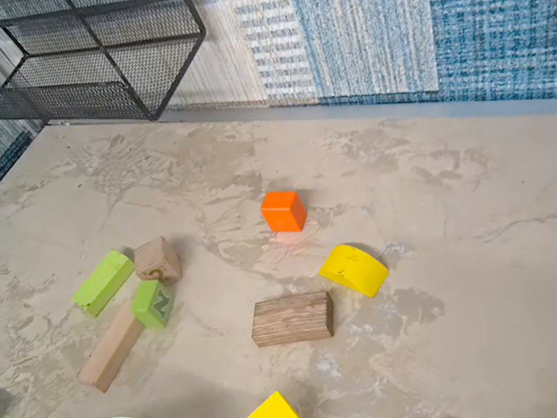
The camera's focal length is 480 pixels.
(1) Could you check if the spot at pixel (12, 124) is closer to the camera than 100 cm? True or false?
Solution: true
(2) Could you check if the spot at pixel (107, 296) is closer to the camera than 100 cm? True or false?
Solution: true
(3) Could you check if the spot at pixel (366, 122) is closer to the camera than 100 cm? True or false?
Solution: true
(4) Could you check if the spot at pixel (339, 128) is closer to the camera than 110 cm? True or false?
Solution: true
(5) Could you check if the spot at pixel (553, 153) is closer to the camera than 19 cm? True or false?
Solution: false
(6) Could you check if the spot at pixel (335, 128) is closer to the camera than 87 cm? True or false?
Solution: true
